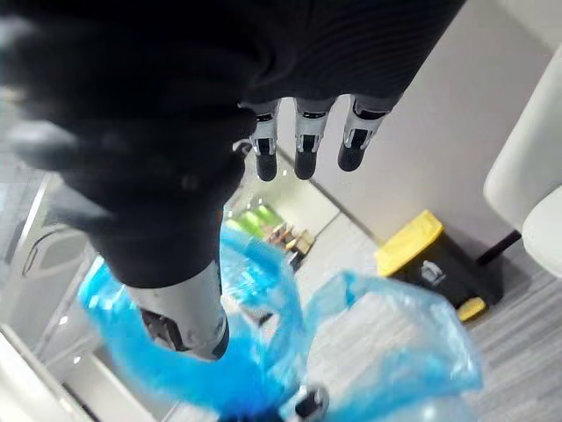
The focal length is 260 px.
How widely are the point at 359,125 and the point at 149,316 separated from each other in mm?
125

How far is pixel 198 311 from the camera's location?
82 mm

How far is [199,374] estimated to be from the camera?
0.209 m

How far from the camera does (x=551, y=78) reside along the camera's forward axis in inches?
26.68

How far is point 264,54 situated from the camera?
5.0 cm

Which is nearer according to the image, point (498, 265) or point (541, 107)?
point (541, 107)

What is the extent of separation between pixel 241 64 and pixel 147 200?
0.030m

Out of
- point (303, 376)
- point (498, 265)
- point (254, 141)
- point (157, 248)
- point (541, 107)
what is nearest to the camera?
point (157, 248)

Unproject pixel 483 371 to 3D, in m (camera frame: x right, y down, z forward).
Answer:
(0.742, 0.528, 0.916)

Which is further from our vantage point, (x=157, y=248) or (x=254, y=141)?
(x=254, y=141)

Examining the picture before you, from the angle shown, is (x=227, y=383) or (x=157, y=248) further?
(x=227, y=383)

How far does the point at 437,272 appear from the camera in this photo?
1120 mm

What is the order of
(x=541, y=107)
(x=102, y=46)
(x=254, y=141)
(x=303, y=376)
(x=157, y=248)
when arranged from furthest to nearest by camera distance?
(x=541, y=107)
(x=303, y=376)
(x=254, y=141)
(x=157, y=248)
(x=102, y=46)

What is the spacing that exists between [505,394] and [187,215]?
3.853 feet

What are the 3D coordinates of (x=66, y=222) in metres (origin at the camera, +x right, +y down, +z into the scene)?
(-0.040, 0.000, 0.051)

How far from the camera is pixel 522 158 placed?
2.379 feet

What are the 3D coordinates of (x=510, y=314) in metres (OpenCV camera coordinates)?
(0.916, 0.359, 1.003)

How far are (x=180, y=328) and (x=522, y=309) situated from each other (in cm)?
134.9

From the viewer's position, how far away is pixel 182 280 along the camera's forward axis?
0.069 metres

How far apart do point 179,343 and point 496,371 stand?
120.5 cm

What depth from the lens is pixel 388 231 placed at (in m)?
1.437

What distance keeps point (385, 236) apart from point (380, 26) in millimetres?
1527

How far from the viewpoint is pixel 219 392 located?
0.216 m
